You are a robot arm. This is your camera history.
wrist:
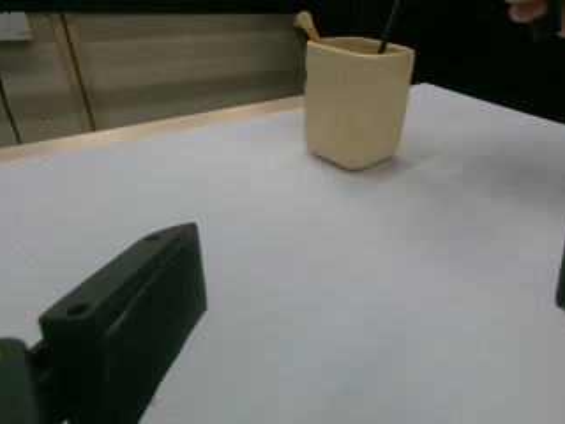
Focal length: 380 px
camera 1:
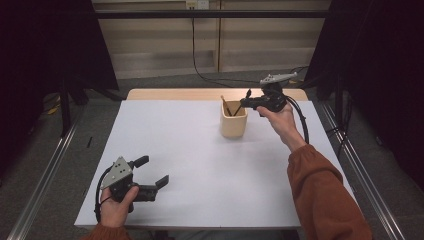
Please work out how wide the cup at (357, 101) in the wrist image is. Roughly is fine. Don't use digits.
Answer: ninety-seven millimetres
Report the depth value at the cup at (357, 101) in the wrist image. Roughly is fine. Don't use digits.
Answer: three hundred thirty-four millimetres
